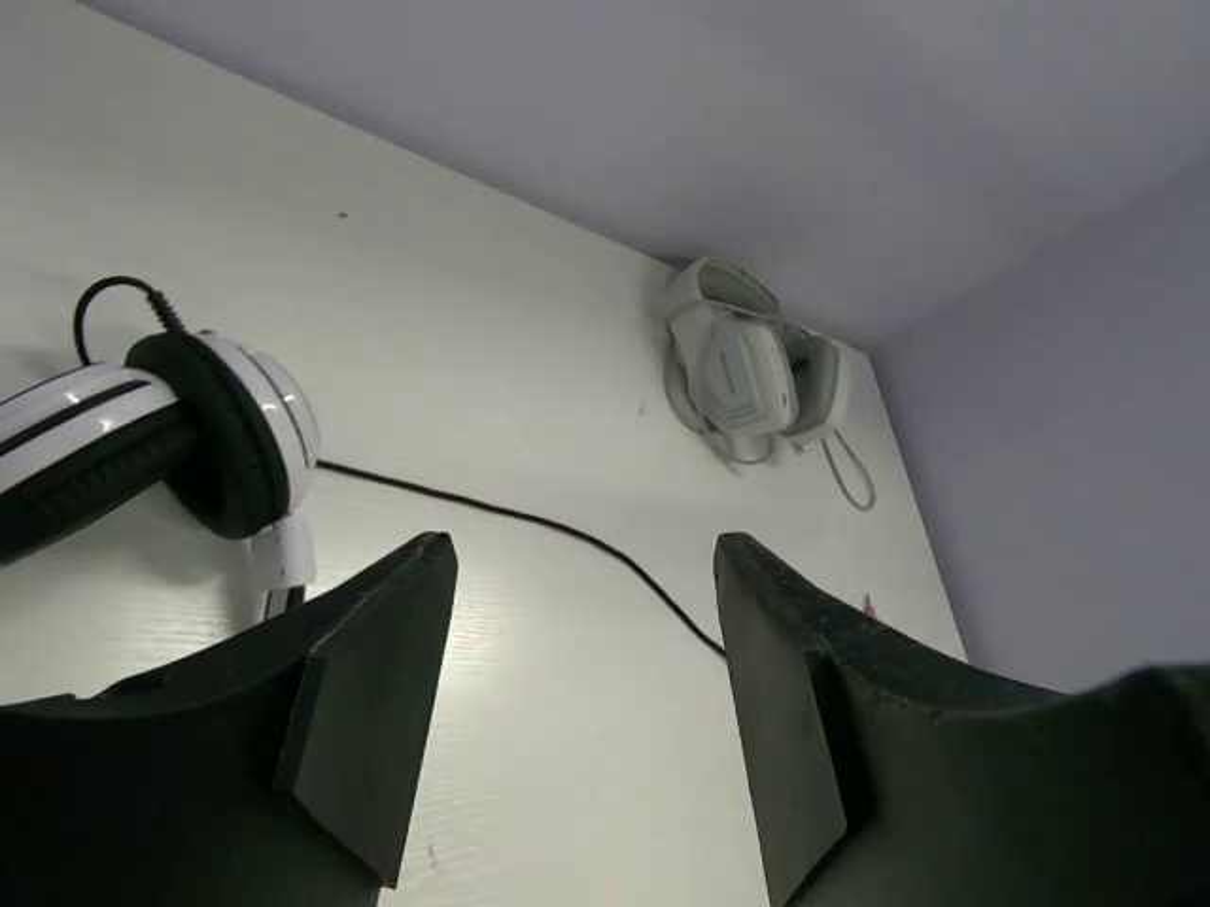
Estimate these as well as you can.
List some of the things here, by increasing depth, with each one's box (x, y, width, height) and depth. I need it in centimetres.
- black and white headphones: [0, 276, 320, 340], 30.8 cm
- white headset: [664, 257, 211, 253], 64.9 cm

